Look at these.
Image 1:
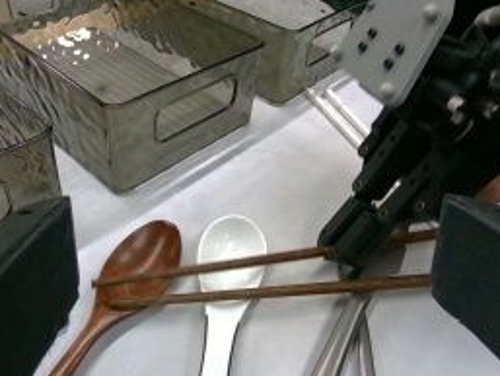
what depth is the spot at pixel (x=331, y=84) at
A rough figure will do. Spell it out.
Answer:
four hundred sixty millimetres
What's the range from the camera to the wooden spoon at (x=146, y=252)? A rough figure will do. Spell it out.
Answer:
two hundred forty-eight millimetres
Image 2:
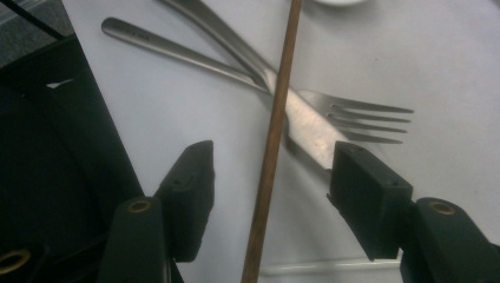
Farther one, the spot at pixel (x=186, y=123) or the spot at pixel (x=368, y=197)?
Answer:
the spot at pixel (x=186, y=123)
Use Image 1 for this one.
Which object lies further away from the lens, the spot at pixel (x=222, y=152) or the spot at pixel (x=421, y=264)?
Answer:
the spot at pixel (x=222, y=152)
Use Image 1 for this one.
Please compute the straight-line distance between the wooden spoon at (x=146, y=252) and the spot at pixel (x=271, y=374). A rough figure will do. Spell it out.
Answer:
ninety-seven millimetres
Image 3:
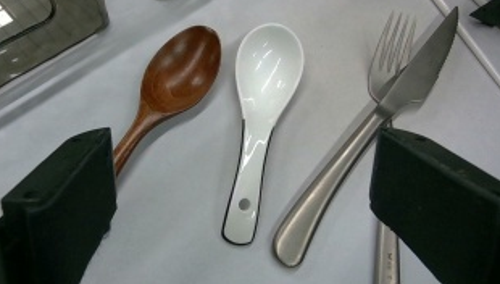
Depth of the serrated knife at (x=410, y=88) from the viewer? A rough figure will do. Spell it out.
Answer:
two hundred thirty-seven millimetres
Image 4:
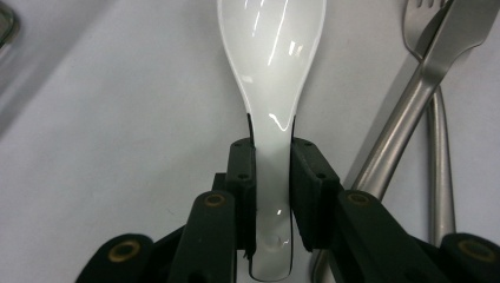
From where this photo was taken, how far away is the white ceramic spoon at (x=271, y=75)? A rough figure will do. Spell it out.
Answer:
eighty-six millimetres
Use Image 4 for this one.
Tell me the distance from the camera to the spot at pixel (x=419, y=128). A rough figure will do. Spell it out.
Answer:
one hundred twenty-four millimetres
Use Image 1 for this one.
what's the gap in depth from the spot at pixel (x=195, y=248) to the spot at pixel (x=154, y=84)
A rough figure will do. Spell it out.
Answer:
one hundred thirty-nine millimetres
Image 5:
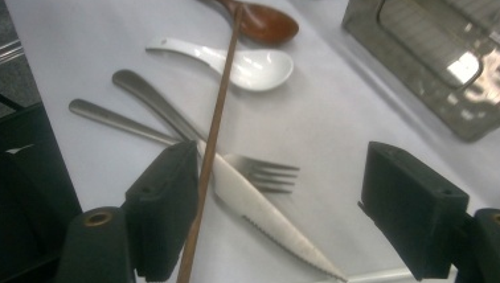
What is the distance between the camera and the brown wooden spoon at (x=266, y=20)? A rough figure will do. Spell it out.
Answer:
two hundred forty-nine millimetres
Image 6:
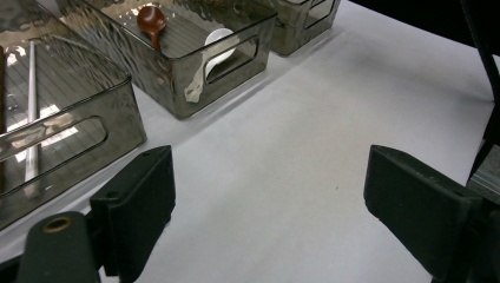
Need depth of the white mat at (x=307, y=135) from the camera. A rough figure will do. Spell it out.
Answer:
two hundred eighty-two millimetres
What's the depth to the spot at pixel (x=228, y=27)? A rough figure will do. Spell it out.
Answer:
three hundred sixty millimetres
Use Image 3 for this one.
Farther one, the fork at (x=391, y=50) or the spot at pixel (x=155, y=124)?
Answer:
the fork at (x=391, y=50)
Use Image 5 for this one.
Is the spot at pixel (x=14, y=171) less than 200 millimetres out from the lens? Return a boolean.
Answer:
false
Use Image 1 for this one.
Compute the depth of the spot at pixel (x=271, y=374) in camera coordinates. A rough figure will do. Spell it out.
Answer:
two hundred twenty-three millimetres
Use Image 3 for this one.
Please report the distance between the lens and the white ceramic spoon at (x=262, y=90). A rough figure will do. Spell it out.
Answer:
two hundred fifteen millimetres
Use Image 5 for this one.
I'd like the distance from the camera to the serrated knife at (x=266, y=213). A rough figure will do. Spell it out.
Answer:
one hundred eighty-seven millimetres
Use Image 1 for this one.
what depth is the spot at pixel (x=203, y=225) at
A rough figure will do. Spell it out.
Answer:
two hundred ninety-two millimetres
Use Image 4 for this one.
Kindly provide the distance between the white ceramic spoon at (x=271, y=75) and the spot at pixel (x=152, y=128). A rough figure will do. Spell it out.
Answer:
sixty-three millimetres
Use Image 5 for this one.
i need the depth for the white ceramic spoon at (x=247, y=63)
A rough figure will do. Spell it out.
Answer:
two hundred thirty-five millimetres
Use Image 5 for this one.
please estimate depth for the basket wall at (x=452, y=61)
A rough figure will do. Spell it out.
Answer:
one hundred eighty-seven millimetres
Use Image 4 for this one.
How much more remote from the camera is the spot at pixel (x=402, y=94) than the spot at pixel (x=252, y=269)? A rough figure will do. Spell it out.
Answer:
twenty-nine millimetres
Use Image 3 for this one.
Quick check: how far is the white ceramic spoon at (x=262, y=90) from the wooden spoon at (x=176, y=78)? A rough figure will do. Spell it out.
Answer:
fifty-two millimetres
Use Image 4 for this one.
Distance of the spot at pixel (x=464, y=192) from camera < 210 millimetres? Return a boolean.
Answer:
true
